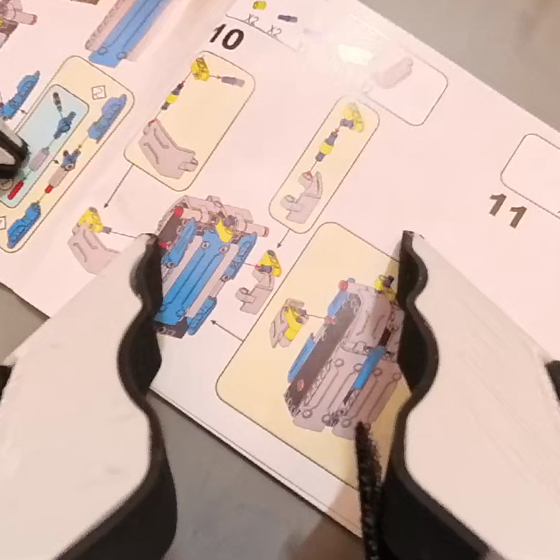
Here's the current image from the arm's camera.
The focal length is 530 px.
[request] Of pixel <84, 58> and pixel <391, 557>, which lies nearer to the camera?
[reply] Pixel <391, 557>
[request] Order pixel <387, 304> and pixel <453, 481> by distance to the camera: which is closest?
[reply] Pixel <453, 481>
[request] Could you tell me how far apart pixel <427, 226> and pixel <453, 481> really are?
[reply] 9.1 cm
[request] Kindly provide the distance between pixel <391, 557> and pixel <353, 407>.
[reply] 4.1 cm
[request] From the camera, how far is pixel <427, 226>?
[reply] 14.9 cm
